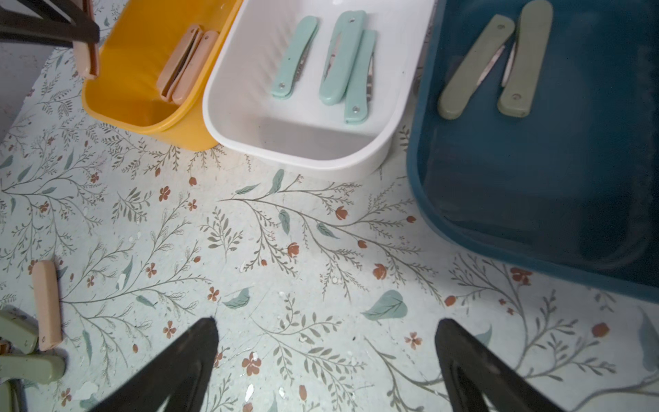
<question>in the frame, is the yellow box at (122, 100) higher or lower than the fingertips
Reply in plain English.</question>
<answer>The yellow box at (122, 100) is higher in the frame.</answer>
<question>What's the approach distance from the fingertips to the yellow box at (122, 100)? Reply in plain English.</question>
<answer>It's 23cm.</answer>
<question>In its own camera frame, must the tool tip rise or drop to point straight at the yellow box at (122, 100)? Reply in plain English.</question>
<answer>Shift up.</answer>
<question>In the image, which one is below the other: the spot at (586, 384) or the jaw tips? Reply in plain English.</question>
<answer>The spot at (586, 384) appears below the jaw tips in the image.</answer>
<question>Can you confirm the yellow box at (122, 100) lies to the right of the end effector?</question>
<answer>No</answer>
